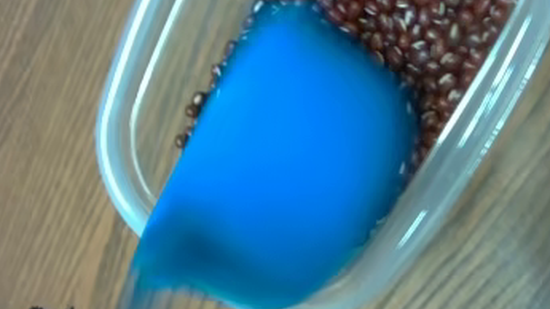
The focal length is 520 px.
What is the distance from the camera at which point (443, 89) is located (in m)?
0.176

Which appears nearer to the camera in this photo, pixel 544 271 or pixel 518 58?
pixel 518 58

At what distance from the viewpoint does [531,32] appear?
0.133 metres

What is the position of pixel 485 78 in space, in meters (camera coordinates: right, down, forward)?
(0.060, -0.021, 0.140)

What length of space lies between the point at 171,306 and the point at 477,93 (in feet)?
0.649

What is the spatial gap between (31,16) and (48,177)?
0.288 ft

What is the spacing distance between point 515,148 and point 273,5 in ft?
0.365

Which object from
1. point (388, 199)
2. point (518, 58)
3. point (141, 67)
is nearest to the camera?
point (518, 58)

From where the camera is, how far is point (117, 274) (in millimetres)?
287

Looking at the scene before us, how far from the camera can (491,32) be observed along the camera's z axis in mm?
163

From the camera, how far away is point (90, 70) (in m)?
0.282

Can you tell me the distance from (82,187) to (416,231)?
0.659ft

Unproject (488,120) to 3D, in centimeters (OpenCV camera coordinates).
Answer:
(6.1, -1.0, 14.1)

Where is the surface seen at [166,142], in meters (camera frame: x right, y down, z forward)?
(-0.040, -0.005, 0.201)

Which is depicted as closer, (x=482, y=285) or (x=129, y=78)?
(x=129, y=78)

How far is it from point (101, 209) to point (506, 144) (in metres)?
0.208

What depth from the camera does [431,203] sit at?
0.150 metres

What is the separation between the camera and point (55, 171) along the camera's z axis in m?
0.298

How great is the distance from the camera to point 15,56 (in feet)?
0.991

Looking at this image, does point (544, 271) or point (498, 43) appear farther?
point (544, 271)

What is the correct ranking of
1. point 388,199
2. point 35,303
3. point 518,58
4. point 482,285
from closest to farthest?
1. point 518,58
2. point 388,199
3. point 482,285
4. point 35,303

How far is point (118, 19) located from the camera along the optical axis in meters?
0.271

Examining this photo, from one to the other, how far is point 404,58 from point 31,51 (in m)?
0.213
